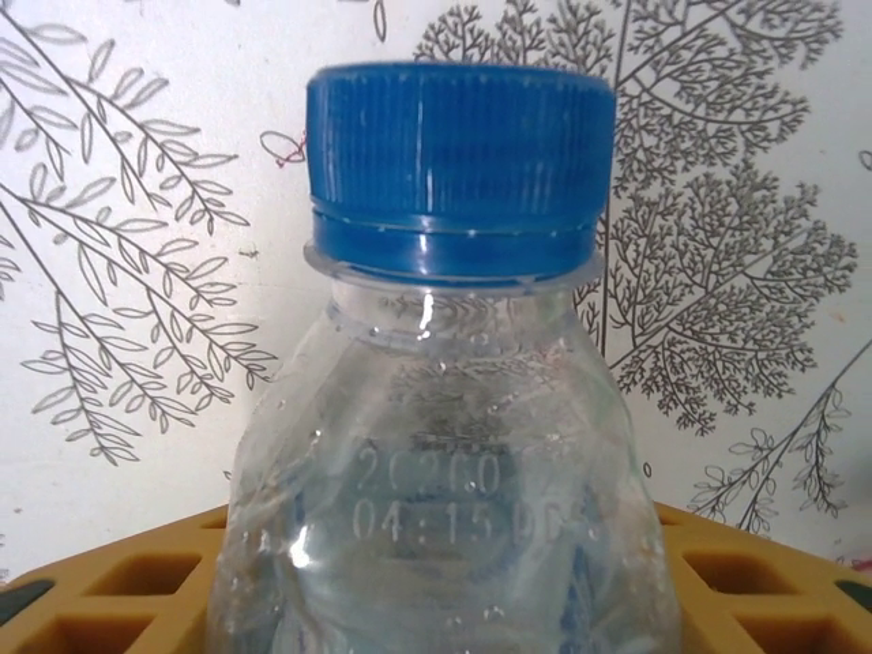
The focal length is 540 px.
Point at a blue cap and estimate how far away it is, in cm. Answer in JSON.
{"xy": [461, 173], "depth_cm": 5.4}
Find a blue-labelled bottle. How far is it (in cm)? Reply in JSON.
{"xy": [440, 497], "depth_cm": 5.9}
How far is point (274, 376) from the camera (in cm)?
10.0
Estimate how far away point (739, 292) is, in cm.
10.0
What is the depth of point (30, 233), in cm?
8.9
